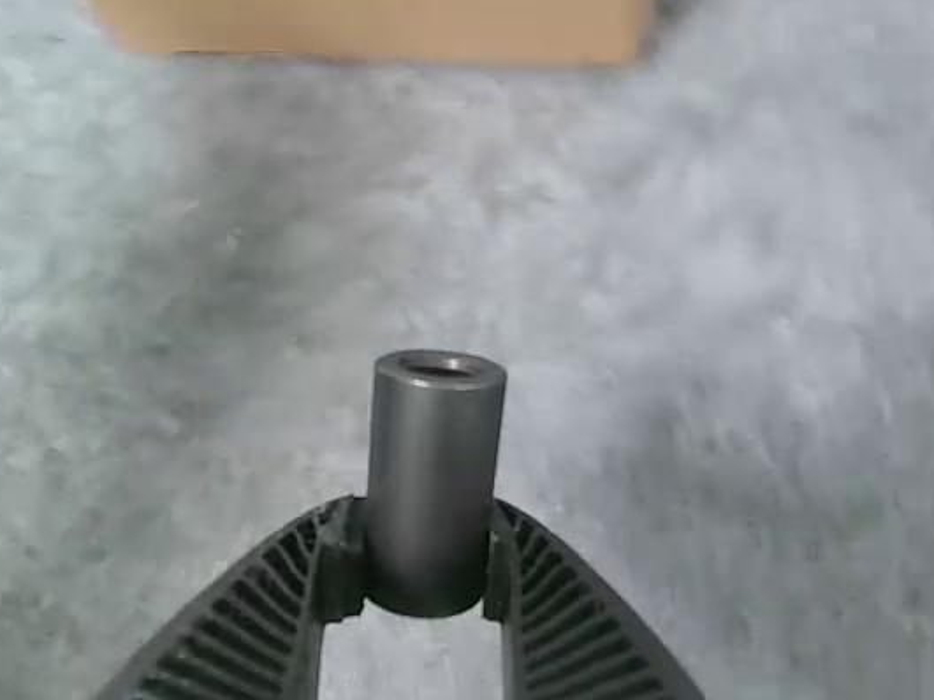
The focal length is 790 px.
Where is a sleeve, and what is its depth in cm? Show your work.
Location: (435, 452)
Opposite edges: (423, 615), (441, 350)
Size in the image = √((441 − 423)² + (615 − 350)²) = 266 px
Actual size ≈ 4.2 cm
Distance from the camera = focal length × actual size / size in the image = 790 × 4.2 / 266 = 12.5 cm
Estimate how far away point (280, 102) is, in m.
0.276
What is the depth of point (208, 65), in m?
0.286
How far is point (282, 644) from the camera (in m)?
0.097
